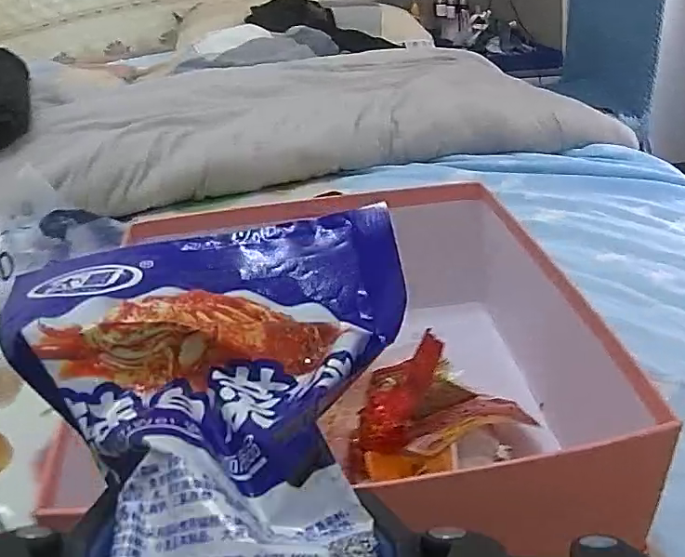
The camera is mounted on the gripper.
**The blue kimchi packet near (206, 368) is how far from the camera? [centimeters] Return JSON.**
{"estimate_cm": 12.9}

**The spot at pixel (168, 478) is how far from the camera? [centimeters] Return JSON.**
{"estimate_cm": 10.8}

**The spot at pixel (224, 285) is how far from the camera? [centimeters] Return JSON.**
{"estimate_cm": 14.1}

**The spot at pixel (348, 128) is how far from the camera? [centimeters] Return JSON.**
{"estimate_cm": 90.7}

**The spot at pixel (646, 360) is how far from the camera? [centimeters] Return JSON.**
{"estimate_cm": 52.3}

